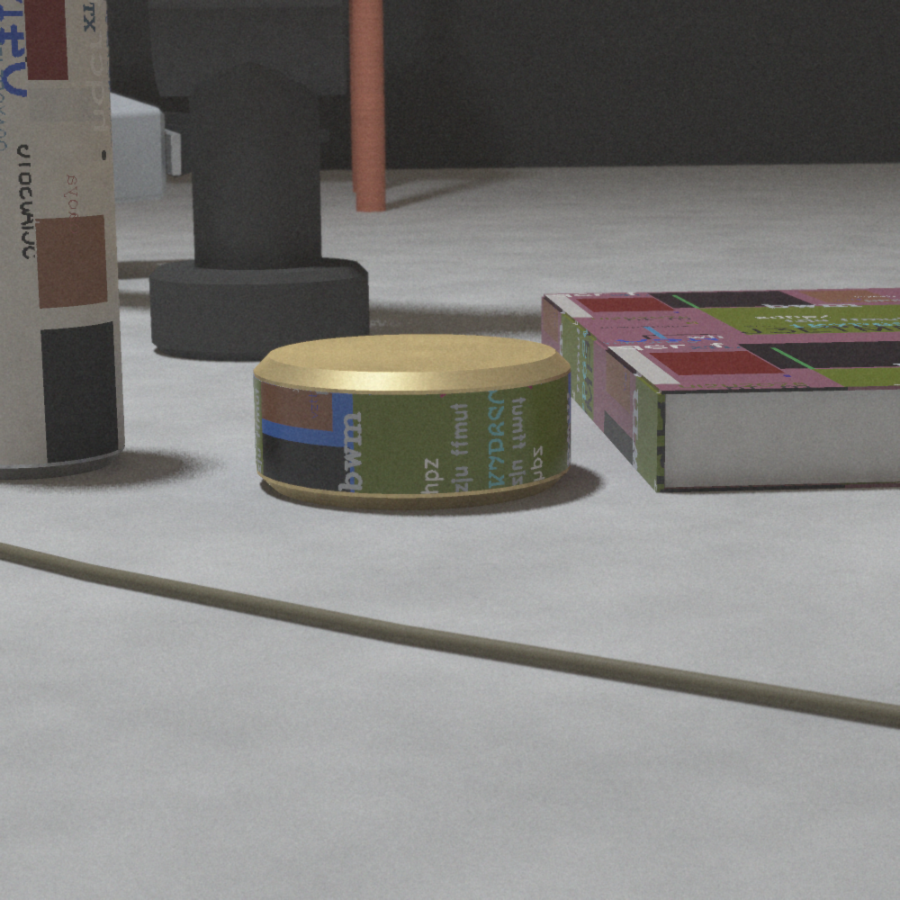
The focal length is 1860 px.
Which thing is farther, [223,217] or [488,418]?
[223,217]

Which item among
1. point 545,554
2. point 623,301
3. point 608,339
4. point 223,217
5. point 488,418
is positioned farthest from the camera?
point 223,217

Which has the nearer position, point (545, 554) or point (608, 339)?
point (545, 554)

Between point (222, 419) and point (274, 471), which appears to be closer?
point (274, 471)

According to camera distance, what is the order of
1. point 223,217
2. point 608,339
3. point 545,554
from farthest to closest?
point 223,217
point 608,339
point 545,554

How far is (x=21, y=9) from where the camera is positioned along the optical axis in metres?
0.486

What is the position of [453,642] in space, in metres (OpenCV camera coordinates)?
(0.001, 0.036, 0.346)

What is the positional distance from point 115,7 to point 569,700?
8.551 ft

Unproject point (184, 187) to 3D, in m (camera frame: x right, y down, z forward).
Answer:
(-0.327, -0.323, 2.297)

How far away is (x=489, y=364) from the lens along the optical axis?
47.3cm

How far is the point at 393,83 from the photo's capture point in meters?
2.819

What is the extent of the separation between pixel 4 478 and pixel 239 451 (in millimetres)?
72

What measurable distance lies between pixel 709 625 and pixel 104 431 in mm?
218

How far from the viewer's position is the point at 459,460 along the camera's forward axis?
1.521 ft

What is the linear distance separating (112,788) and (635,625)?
12.2 cm

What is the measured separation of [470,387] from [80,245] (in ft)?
0.395

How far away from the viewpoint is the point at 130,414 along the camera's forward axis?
0.618 metres

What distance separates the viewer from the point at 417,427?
460mm

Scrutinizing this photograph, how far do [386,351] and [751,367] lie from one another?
10.3 centimetres

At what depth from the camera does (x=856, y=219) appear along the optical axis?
1.573 m

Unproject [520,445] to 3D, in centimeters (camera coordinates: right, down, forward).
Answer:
(1.8, -0.1, 47.2)

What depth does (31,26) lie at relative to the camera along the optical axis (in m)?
0.488

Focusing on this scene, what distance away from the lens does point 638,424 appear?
511 mm
